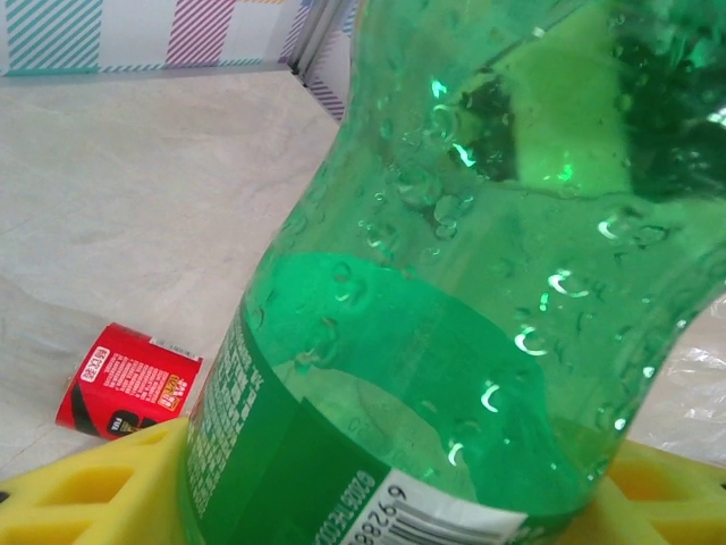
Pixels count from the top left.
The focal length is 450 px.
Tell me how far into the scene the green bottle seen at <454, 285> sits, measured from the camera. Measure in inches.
About 2.2 in.
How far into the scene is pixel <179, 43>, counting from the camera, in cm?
That's 56.4 cm.
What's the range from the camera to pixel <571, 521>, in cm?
Looks like 6.2 cm.
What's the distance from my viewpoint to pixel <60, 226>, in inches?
14.6 in from the camera.
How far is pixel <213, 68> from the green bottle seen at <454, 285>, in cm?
roughly 66.9 cm
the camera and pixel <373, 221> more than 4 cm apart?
Yes
